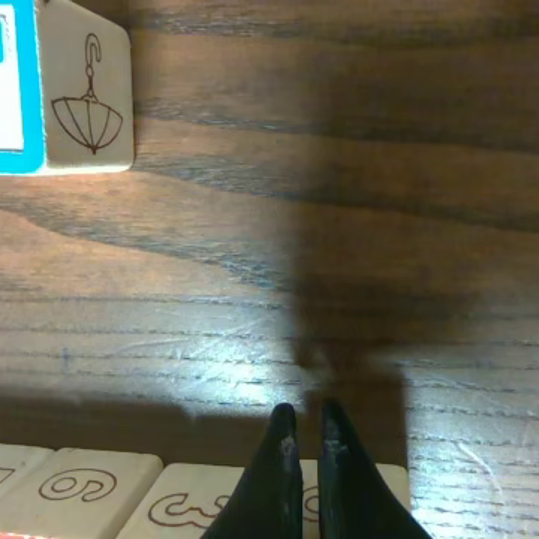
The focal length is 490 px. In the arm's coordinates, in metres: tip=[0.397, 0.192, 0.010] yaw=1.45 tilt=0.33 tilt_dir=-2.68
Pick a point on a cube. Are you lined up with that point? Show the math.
Cube: pixel (8, 80)
Where the gripper would land: (309, 404)
Gap right in the image ~ -0.044 m
Gap up in the image ~ 0.067 m
Image right, in the arm's axes = (cos(yaw), sin(yaw)) = (cos(1.45), sin(1.45)) = (0.121, 0.993)
Image up, in the arm's axes = (-sin(yaw), cos(yaw)) = (-0.993, 0.121)
Move = gap right * image right + gap up * image up = -0.044 * (0.121, 0.993) + 0.067 * (-0.993, 0.121) = (-0.072, -0.036) m
Goal = tip + move = (0.397, 0.192) + (-0.072, -0.036) = (0.325, 0.156) m
Distance to move = sqrt((-0.072)**2 + (-0.036)**2) = 0.080 m
Lined up (within 0.02 m)? 0.080 >= 0.02, so no
